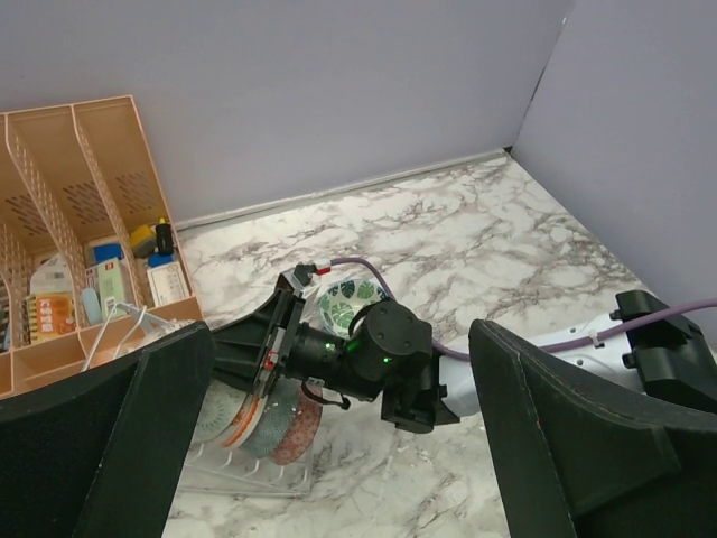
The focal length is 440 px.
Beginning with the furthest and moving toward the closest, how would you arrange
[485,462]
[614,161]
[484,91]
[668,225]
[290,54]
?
[484,91]
[614,161]
[668,225]
[290,54]
[485,462]

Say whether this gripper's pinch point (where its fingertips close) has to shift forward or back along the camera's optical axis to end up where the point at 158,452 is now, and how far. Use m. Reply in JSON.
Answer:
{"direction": "back", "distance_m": 0.040}

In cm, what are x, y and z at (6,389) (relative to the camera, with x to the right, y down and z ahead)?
(-49.7, 16.0, 60.5)

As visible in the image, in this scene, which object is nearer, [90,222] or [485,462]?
[485,462]

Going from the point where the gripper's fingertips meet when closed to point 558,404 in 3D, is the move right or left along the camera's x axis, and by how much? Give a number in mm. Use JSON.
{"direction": "right", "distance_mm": 45}

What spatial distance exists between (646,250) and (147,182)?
98.1cm

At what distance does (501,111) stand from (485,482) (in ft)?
2.697

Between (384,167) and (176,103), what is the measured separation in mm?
462

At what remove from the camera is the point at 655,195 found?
2.799 ft

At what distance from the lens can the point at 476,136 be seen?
106.7 centimetres

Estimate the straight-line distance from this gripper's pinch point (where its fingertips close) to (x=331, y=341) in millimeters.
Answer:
311

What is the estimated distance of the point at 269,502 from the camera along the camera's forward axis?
573 millimetres

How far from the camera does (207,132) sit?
755 mm

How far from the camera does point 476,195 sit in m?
1.009

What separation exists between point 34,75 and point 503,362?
0.743 m

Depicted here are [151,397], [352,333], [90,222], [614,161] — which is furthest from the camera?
[614,161]

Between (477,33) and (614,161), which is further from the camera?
(614,161)

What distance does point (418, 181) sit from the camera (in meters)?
1.021

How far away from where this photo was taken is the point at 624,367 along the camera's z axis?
0.366 metres

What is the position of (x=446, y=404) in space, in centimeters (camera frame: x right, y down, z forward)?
(8.5, 13.0, 44.4)

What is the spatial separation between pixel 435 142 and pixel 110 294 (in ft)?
2.422

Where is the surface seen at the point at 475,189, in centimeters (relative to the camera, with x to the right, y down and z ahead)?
(26.3, -19.7, 102.1)

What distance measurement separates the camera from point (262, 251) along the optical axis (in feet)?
2.760

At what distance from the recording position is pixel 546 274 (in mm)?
877

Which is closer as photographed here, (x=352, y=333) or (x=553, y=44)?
(x=352, y=333)

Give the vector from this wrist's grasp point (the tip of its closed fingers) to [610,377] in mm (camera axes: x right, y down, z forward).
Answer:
(218, 69, 222)
